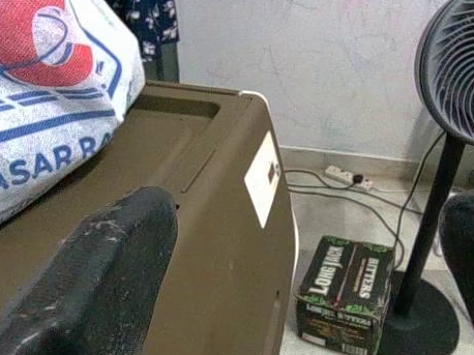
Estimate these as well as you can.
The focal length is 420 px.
true width of the box at 343,297:
187 mm
